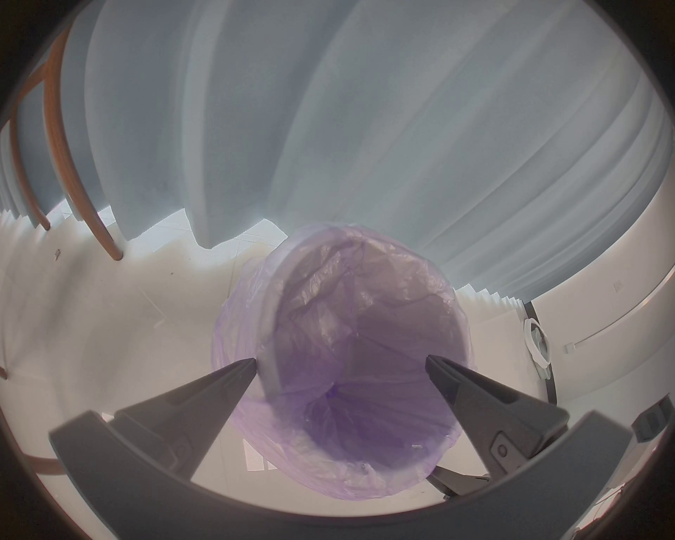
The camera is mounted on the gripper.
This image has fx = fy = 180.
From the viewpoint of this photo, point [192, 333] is 27.1 centimeters away.
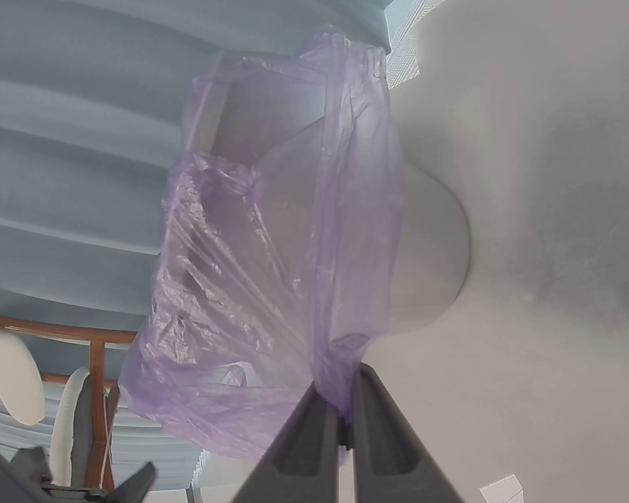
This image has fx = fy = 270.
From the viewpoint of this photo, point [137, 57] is 29.3 centimeters away.
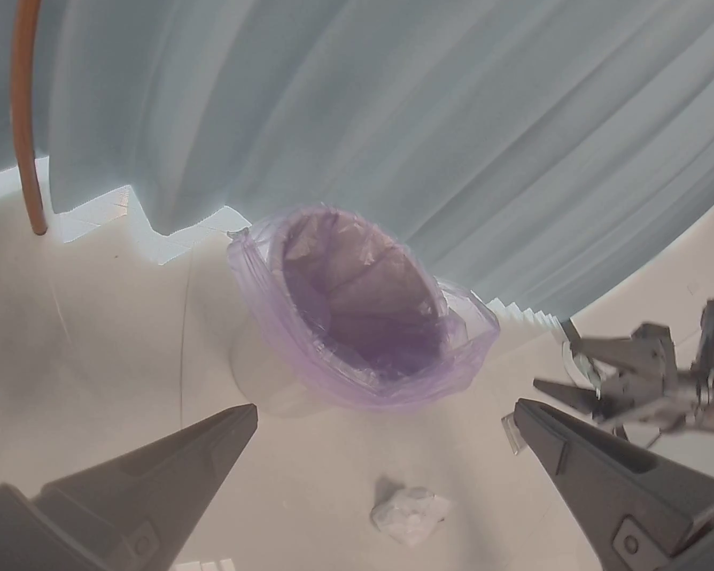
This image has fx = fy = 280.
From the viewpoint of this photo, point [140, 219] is 44.7 centimeters away.
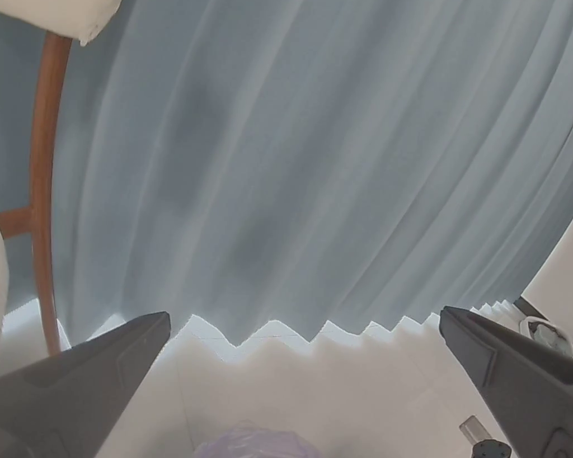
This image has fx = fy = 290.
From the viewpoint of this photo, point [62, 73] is 23.8 centimeters away.
